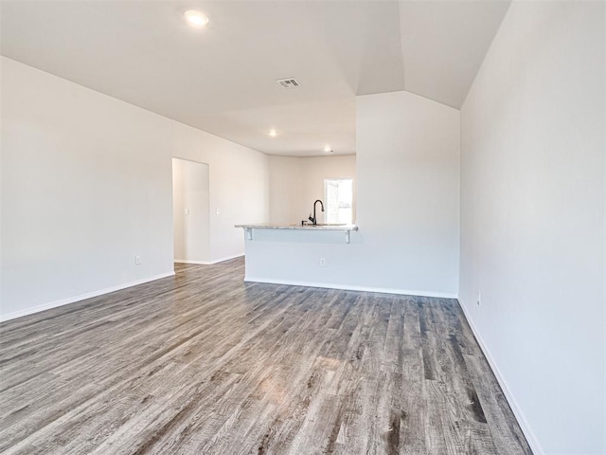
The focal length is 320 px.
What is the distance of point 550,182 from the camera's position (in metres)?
1.35

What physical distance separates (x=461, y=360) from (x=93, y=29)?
3.92m

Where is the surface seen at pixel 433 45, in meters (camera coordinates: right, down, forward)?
(1.07, -1.50, 2.66)

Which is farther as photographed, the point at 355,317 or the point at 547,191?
the point at 355,317

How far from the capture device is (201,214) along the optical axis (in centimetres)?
655

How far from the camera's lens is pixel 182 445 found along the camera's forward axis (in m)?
1.54

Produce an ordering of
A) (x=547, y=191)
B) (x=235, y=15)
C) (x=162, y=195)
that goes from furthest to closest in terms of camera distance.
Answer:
(x=162, y=195) → (x=235, y=15) → (x=547, y=191)

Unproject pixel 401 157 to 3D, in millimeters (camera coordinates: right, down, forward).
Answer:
(1238, -879, 4086)

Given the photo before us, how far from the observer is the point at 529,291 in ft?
5.20

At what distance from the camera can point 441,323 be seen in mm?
3135

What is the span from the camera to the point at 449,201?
3939 mm

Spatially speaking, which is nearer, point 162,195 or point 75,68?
point 75,68

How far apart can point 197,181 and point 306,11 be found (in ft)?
15.5

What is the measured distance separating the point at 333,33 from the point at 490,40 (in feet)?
3.86

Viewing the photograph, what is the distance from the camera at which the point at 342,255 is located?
4.43m

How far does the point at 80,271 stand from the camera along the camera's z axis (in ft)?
13.0

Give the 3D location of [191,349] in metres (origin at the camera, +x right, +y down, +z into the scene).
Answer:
(-0.89, 0.97, 2.58)

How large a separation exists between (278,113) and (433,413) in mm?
4356

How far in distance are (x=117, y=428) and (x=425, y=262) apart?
11.5 ft

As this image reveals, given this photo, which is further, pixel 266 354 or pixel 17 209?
pixel 17 209

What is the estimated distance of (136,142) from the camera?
475cm

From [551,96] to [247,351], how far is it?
2.43 metres

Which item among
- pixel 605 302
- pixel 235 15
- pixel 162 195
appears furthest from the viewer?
pixel 162 195
